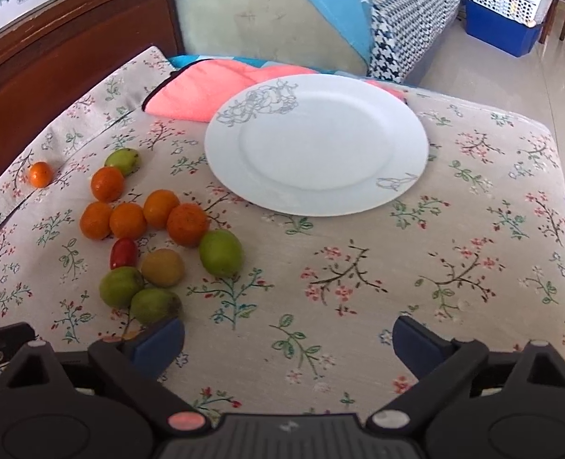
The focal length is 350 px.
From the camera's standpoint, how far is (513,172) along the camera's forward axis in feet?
0.959

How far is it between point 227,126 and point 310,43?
0.715ft

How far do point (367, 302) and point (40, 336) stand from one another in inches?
9.78

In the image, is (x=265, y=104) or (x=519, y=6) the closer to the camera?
(x=265, y=104)

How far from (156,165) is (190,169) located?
0.138ft

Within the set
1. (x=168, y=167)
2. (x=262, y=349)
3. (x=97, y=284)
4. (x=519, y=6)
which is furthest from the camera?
(x=519, y=6)

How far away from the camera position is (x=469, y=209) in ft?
0.864

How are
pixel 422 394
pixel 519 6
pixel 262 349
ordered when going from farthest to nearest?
pixel 519 6
pixel 262 349
pixel 422 394

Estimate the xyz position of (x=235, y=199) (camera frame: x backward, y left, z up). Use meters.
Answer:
(-0.280, 0.038, 0.025)

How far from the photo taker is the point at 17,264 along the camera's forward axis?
0.861 feet

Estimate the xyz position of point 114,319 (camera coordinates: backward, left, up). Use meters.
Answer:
(-0.223, 0.121, -0.064)

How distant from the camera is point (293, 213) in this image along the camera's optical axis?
0.832 feet

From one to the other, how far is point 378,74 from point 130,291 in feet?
1.677

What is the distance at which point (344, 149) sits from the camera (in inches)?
12.00

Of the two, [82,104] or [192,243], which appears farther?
[82,104]

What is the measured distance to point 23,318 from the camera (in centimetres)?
22.4

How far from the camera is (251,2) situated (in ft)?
1.390

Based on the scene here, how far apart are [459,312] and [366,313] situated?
0.066 metres

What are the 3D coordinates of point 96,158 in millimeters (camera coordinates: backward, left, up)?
(-347, 211, 81)

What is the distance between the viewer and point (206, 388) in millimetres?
190

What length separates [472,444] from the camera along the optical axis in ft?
0.144

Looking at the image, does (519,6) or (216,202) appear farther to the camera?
(519,6)

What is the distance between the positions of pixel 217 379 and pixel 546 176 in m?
0.361
